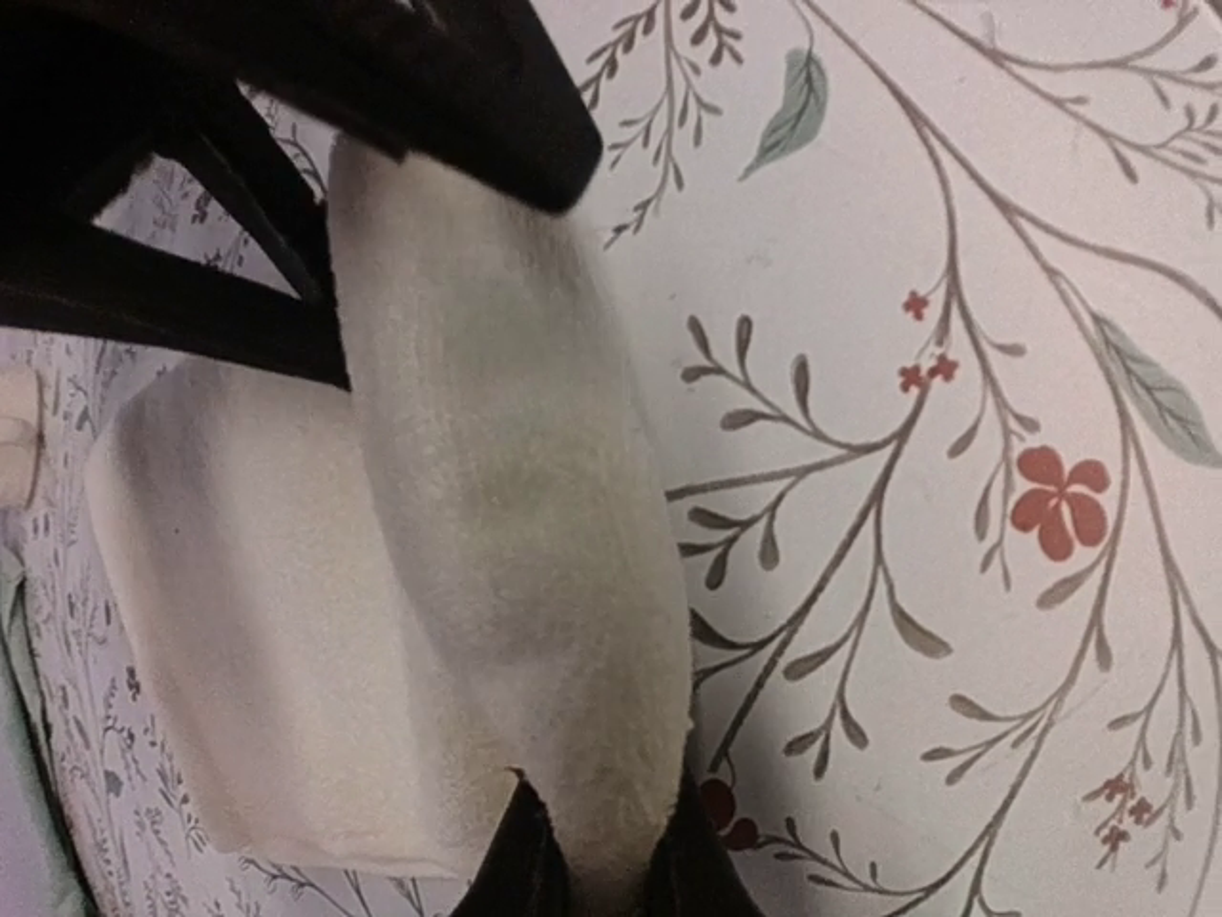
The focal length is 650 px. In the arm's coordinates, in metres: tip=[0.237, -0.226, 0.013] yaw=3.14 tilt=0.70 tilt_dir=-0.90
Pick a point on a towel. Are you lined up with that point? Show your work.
Towel: pixel (520, 507)
Going straight down, the gripper lands at: (607, 778)
Offset right in the picture ≈ -0.002 m
Offset up in the picture ≈ 0.043 m
Picture right, in the arm's axes = (cos(yaw), sin(yaw)) = (cos(3.14), sin(3.14)) = (-1.000, 0.002)
Picture up, in the arm's axes = (-sin(yaw), cos(yaw)) = (-0.002, -1.000)
Move = offset right × picture right + offset up × picture up = -0.002 × (-1.000, 0.002) + 0.043 × (-0.002, -1.000) = (0.002, -0.043) m
Goal = tip + move = (0.237, -0.226) + (0.002, -0.043) = (0.239, -0.269) m
Length of the move = √(0.002² + (-0.043)²) = 0.043 m
Lined up (within 0.02 m)? 0.043 ≥ 0.02, so no
